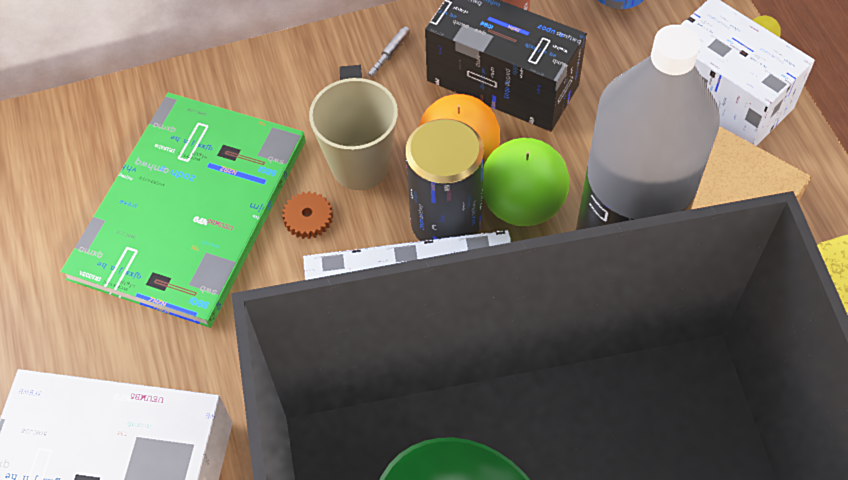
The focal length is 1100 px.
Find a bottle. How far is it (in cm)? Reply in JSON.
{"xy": [651, 136], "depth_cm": 76.9}
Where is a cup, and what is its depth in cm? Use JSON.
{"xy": [355, 125], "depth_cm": 105.5}
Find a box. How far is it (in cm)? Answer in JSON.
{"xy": [747, 70], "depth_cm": 101.7}
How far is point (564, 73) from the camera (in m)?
1.023
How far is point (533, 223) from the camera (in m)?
0.995
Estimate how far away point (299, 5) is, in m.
1.230
